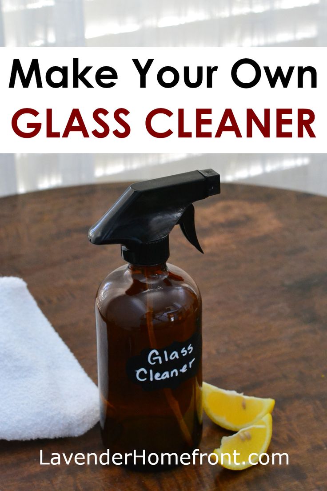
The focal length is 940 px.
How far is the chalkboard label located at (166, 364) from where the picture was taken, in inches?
30.2 inches, roughly.
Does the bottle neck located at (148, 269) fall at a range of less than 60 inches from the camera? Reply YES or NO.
YES
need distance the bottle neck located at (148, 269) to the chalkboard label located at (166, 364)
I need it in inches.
It comes to 3.1 inches.
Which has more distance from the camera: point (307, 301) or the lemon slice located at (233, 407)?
Point (307, 301) is the farther one.
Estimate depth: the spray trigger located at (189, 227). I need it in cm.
Maybe 78.1 centimeters.
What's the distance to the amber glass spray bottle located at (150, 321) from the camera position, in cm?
That's 75.7 centimeters.
